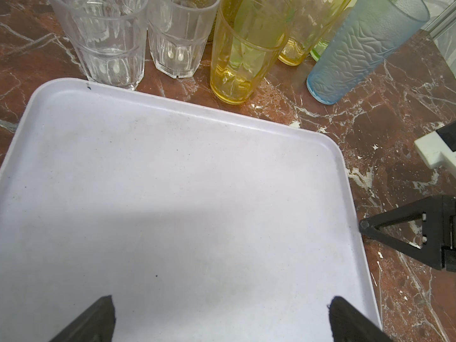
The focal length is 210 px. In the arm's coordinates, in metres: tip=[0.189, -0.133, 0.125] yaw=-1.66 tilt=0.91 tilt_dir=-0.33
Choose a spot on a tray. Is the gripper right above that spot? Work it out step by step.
Tray: at (181, 207)
Where the gripper would land: (183, 299)
Gap right in the picture: about -0.008 m
Gap up in the picture: about 0.083 m
Picture right, in the arm's axes = (cos(yaw), sin(yaw)) = (cos(-1.66), sin(-1.66)) = (-0.089, -0.996)
Picture up, in the arm's axes = (-sin(yaw), cos(yaw)) = (0.996, -0.089)
Move = gap right * picture right + gap up * picture up = -0.008 * (-0.089, -0.996) + 0.083 * (0.996, -0.089) = (0.083, 0.001) m
New position = tip + move = (0.189, -0.133) + (0.083, 0.001) = (0.272, -0.132) m
Distance to move = sqrt(0.083^2 + 0.001^2) = 0.083 m
Lined up (within 0.02 m)? 0.083 >= 0.02, so no
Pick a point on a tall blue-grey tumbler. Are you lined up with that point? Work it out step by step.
Tall blue-grey tumbler: at (381, 22)
Where the gripper would land: (183, 299)
Gap right in the picture: about 0.195 m
Gap up in the picture: about 0.276 m
Picture right, in the arm's axes = (cos(yaw), sin(yaw)) = (cos(-1.66), sin(-1.66)) = (-0.089, -0.996)
Picture up, in the arm's axes = (-sin(yaw), cos(yaw)) = (0.996, -0.089)
Move = gap right * picture right + gap up * picture up = 0.195 * (-0.089, -0.996) + 0.276 * (0.996, -0.089) = (0.258, -0.219) m
New position = tip + move = (0.189, -0.133) + (0.258, -0.219) = (0.447, -0.352) m
Distance to move = sqrt(0.258^2 + (-0.219)^2) = 0.338 m
Lined up (within 0.02 m)? 0.338 >= 0.02, so no
